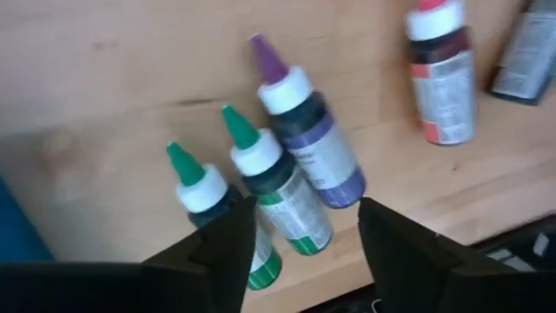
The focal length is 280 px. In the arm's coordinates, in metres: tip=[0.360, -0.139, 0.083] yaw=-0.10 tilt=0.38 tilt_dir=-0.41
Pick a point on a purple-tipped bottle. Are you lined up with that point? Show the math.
Purple-tipped bottle: pixel (308, 139)
Spot straight below the gripper: (261, 150)
Error right in the image ≈ 0.028 m
Error up in the image ≈ 0.004 m
Image right, in the arm's axes = (cos(yaw), sin(yaw)) = (cos(-0.10), sin(-0.10)) = (0.995, -0.100)
Image up, in the arm's axes = (-sin(yaw), cos(yaw)) = (0.100, 0.995)
Move = error right × image right + error up × image up = 0.028 × (0.995, -0.100) + 0.004 × (0.100, 0.995) = (0.028, 0.001) m
Goal = tip + move = (0.360, -0.139) + (0.028, 0.001) = (0.388, -0.138) m
Length of the move = √(0.028² + 0.001²) = 0.028 m
Lined up (within 0.02 m)? 0.028 ≥ 0.02, so no
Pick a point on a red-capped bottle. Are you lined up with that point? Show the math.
Red-capped bottle: pixel (443, 78)
Spot straight below the gripper: (261, 150)
Error right in the image ≈ 0.122 m
Error up in the image ≈ 0.031 m
Image right, in the arm's axes = (cos(yaw), sin(yaw)) = (cos(-0.10), sin(-0.10)) = (0.995, -0.100)
Image up, in the arm's axes = (-sin(yaw), cos(yaw)) = (0.100, 0.995)
Move = error right × image right + error up × image up = 0.122 × (0.995, -0.100) + 0.031 × (0.100, 0.995) = (0.124, 0.019) m
Goal = tip + move = (0.360, -0.139) + (0.124, 0.019) = (0.484, -0.120) m
Length of the move = √(0.124² + 0.019²) = 0.125 m
Lined up (within 0.02 m)? 0.125 ≥ 0.02, so no
